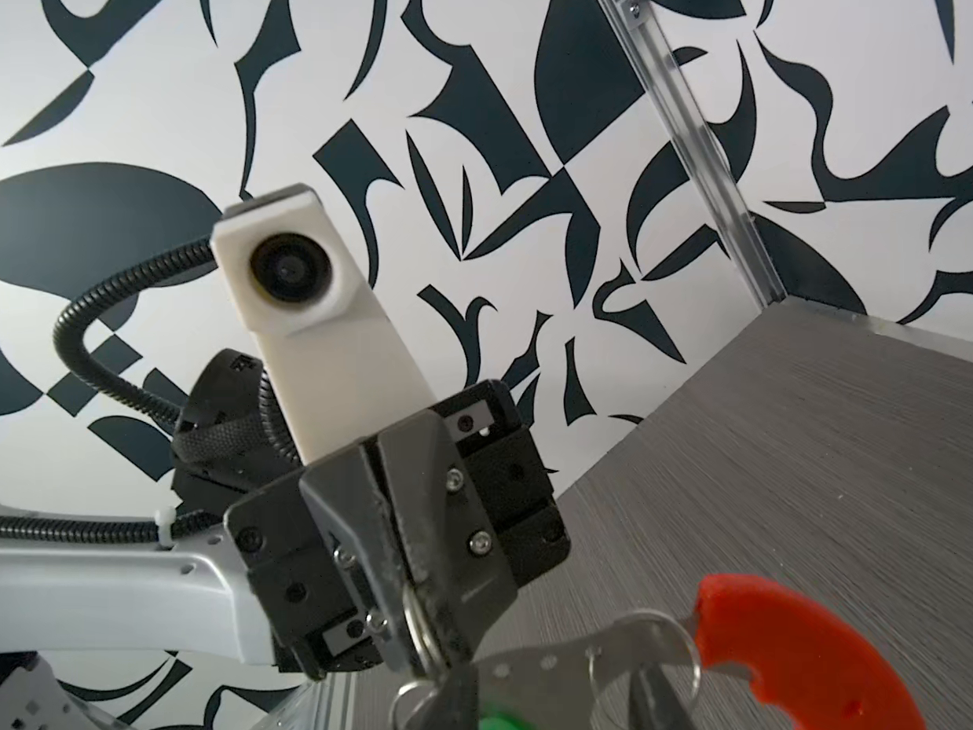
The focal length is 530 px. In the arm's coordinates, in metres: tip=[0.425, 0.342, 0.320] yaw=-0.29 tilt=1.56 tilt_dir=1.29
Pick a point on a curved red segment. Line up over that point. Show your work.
Curved red segment: pixel (821, 674)
Spot straight below the gripper: (585, 706)
Gap right in the image ≈ 0.038 m
Gap up in the image ≈ 0.008 m
Image right, in the arm's axes = (cos(yaw), sin(yaw)) = (cos(-0.29), sin(-0.29)) = (0.958, -0.286)
Image up, in the arm's axes = (-sin(yaw), cos(yaw)) = (0.286, 0.958)
Move = gap right × image right + gap up × image up = 0.038 × (0.958, -0.286) + 0.008 × (0.286, 0.958) = (0.039, -0.003) m
Goal = tip + move = (0.425, 0.342) + (0.039, -0.003) = (0.464, 0.339) m
Length of the move = √(0.039² + (-0.003)²) = 0.039 m
Already lined up (within 0.02 m)? 0.039 ≥ 0.02, so no
